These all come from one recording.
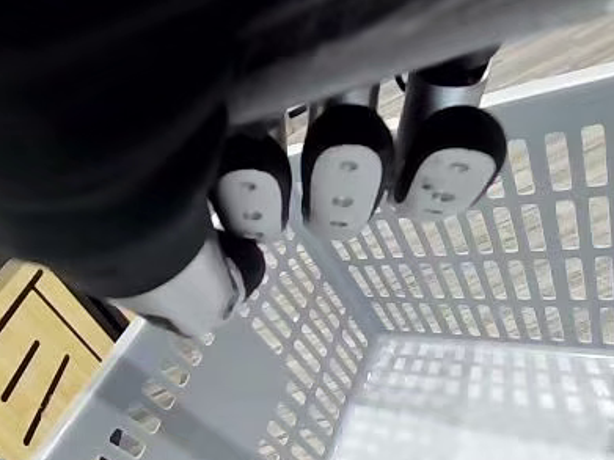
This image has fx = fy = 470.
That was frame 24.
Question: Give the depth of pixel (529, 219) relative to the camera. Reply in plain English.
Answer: The distance from the camera to pixel (529, 219) is 10.5 inches.

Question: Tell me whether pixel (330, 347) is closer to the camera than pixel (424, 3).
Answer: No

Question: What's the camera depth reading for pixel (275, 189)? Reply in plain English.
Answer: From the viewpoint of this photo, pixel (275, 189) is 3.9 inches away.

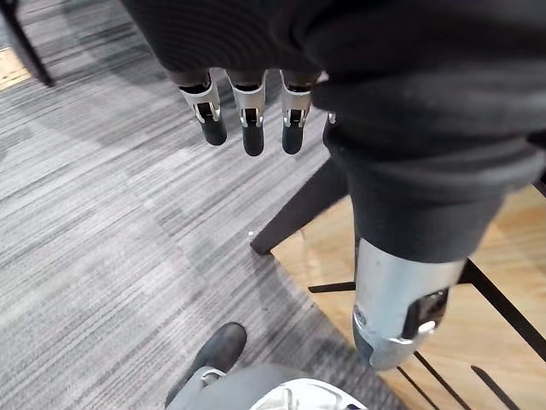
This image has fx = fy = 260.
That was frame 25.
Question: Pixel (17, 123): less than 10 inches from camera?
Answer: No

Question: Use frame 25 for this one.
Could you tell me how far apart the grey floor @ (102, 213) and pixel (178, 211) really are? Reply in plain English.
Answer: The actual distance between the grey floor @ (102, 213) and pixel (178, 211) is close to 6.2 inches.

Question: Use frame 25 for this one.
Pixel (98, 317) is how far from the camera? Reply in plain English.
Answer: The estimated depth of pixel (98, 317) from the camera is 20.2 inches.

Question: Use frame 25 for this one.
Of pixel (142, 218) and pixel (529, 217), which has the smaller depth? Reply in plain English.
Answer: Pixel (142, 218) and pixel (529, 217) differ in depth, and the closer of them is pixel (529, 217).

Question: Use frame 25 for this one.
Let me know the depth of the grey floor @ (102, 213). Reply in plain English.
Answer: The distance between the lens and the grey floor @ (102, 213) is 22.6 inches.

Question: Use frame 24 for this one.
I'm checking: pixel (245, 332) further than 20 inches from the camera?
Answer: No

